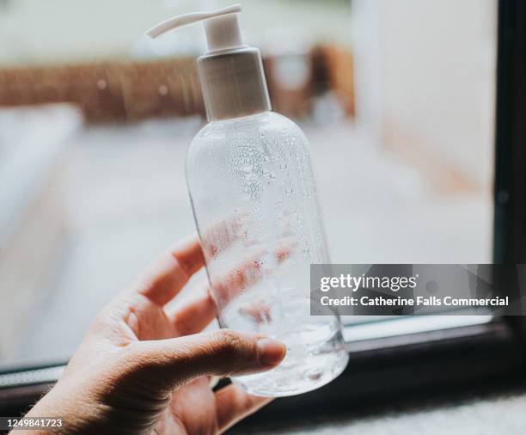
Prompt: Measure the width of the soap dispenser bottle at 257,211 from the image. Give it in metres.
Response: 0.056 m

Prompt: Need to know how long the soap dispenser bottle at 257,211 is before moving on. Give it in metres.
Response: 0.180 m

